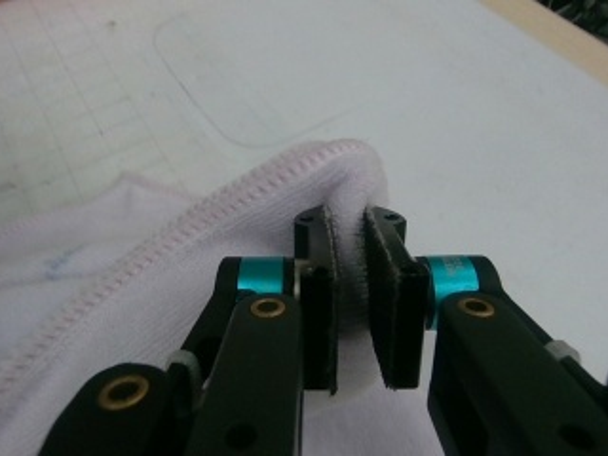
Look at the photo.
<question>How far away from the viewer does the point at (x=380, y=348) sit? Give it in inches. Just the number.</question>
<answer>3.4</answer>
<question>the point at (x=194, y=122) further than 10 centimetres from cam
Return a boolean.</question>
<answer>true</answer>
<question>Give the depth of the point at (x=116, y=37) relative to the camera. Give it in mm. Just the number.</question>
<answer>282</answer>
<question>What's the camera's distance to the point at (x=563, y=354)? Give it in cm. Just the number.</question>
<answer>6.2</answer>
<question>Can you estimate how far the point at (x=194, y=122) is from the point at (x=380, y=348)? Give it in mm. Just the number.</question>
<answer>195</answer>
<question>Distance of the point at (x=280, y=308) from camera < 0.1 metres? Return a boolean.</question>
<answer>true</answer>
